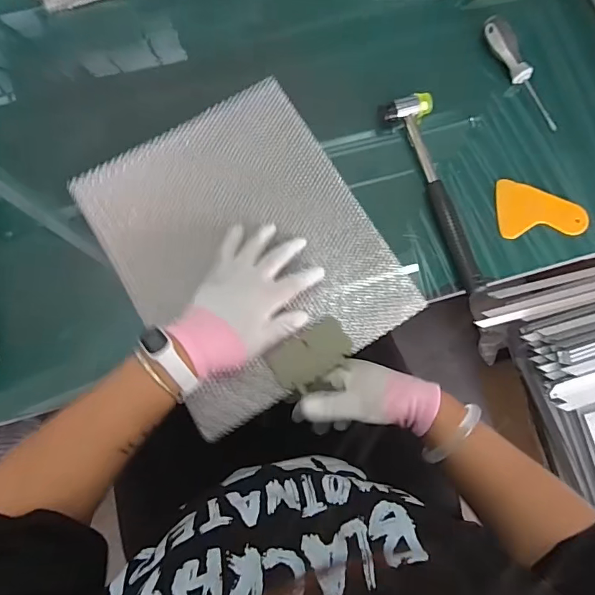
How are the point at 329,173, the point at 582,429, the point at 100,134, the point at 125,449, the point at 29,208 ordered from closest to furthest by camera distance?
the point at 125,449
the point at 329,173
the point at 582,429
the point at 29,208
the point at 100,134

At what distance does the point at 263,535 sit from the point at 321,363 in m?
0.20

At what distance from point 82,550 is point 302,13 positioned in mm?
702

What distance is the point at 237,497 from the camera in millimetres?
334

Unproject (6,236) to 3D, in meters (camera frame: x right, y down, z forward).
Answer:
(-0.358, -0.074, 0.533)

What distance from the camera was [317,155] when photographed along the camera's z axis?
0.51 m

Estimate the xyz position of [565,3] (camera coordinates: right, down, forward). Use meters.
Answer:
(0.375, -0.411, 0.607)

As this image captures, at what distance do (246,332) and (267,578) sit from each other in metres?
0.21

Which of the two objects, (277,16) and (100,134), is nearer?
(277,16)

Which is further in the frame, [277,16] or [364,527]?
[277,16]

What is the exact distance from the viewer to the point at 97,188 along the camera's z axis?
0.49 meters

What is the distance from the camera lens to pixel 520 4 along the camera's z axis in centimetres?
66.1

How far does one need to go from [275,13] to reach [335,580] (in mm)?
697

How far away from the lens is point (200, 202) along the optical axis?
50.4 centimetres

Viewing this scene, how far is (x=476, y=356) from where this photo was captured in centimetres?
117.7

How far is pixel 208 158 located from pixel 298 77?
0.988 ft

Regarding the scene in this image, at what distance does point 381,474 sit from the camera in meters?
0.52

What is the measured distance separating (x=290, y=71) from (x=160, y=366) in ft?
1.79

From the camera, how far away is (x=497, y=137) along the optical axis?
81.8cm

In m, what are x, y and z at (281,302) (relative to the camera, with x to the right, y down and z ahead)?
(-0.017, 0.006, 0.448)

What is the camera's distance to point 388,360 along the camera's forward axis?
676mm

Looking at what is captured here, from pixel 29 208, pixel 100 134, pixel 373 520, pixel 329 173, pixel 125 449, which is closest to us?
pixel 373 520

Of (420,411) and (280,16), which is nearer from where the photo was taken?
(420,411)
